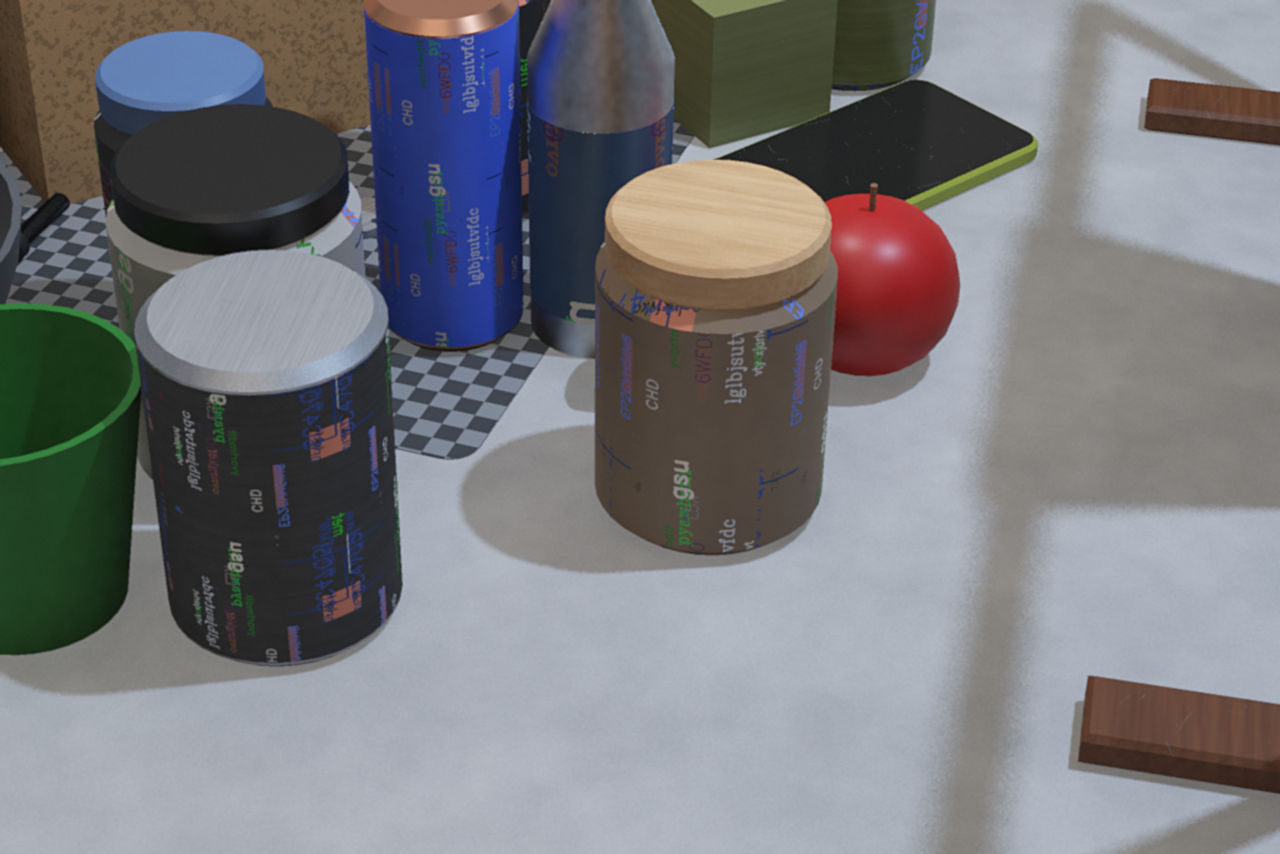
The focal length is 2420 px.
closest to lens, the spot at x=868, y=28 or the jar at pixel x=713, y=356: The jar at pixel x=713, y=356.
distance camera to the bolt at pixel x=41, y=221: 94.5 cm.
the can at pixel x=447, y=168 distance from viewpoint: 84.0 cm.
